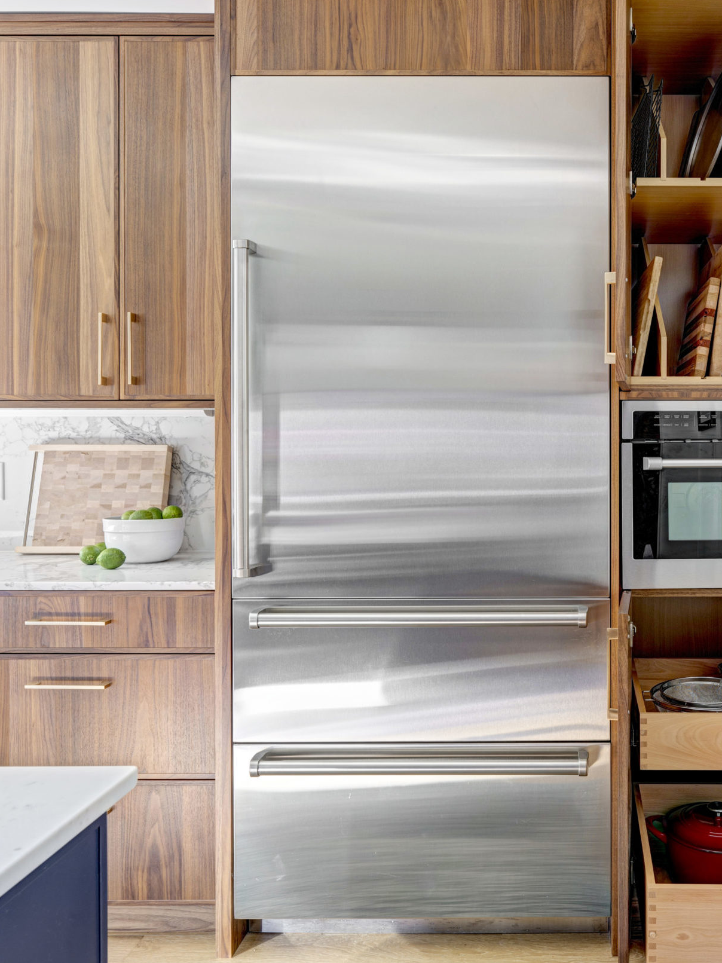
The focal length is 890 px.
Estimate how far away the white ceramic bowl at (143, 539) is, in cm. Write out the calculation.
Edge pixels: (104, 540), (183, 539)
True span ≈ 20.8 cm
Apparent span = sqrt((183 - 104)^2 + (540 - 539)^2) = 79 px
Depth = focal length * true span / apparent span = 890 * 20.8 / 79 = 234.3 cm
